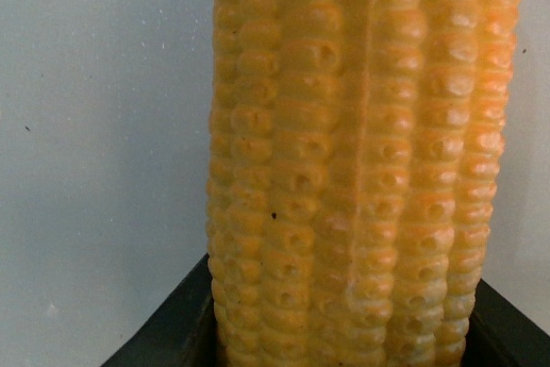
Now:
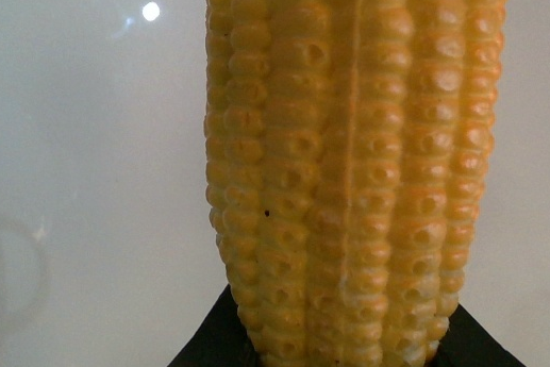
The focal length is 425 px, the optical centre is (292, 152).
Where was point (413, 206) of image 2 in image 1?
moved
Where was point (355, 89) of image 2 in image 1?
moved
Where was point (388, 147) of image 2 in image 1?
moved
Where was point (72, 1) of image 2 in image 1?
out of view
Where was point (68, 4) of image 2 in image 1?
out of view
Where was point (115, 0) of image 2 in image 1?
out of view
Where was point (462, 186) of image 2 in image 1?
moved
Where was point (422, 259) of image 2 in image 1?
moved
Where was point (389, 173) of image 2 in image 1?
moved
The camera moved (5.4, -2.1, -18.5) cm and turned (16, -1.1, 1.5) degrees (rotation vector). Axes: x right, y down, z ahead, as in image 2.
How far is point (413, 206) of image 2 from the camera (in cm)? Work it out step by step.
Match in image 1: it moved, so can't triangulate
Depth ~ 6.2 cm
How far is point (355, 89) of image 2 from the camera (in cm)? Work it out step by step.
Match in image 1: it moved, so can't triangulate
Depth ~ 5.9 cm
